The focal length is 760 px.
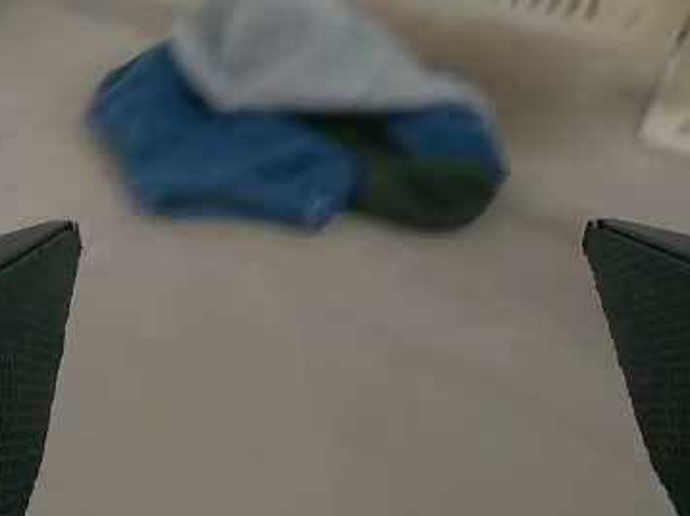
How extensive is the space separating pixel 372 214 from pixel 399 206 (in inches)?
0.43

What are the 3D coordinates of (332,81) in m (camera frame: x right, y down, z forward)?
(-0.006, -0.085, 0.360)

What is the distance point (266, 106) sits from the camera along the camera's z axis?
344 mm

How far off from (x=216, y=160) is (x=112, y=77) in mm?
98

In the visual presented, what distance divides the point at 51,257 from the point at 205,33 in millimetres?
305

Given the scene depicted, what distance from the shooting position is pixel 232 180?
301 mm

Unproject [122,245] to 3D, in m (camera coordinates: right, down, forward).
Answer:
(-0.080, -0.004, 0.268)

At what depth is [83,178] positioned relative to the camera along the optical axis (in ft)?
0.98

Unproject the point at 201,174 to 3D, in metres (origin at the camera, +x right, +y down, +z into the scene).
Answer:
(-0.058, -0.034, 0.303)

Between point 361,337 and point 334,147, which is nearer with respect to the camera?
point 361,337

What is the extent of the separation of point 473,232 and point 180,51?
0.545 ft

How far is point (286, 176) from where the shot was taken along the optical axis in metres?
0.31

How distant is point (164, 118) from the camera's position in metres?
0.34

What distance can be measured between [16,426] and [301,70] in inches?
12.07

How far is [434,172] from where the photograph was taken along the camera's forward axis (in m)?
0.32

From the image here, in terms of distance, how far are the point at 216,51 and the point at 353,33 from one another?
0.07 meters

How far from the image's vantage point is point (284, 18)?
0.37 m

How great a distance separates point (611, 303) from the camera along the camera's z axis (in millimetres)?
101

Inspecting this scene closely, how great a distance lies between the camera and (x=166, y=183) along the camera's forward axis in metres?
0.30
